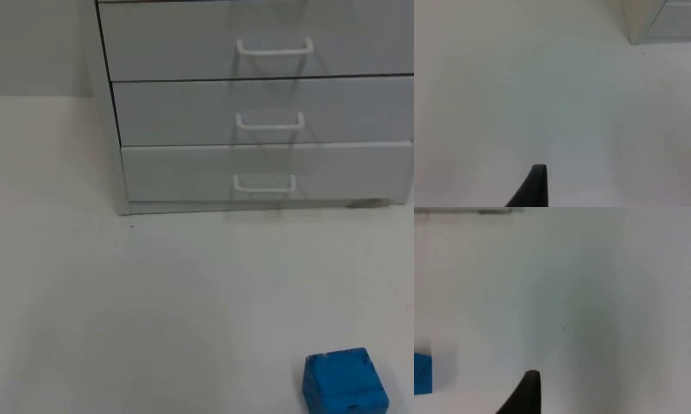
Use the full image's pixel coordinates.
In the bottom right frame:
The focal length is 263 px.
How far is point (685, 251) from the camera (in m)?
0.389
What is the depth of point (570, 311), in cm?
37.2
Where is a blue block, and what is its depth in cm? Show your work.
Pixel: (422, 373)
Edges: (423, 354), (423, 394)
Size in the image = 394 - 354 = 40 px
Real size: about 4.9 cm
Depth = focal length * real size / size in the image = 263 * 4.9 / 40 = 32.2 cm
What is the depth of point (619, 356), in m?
0.354
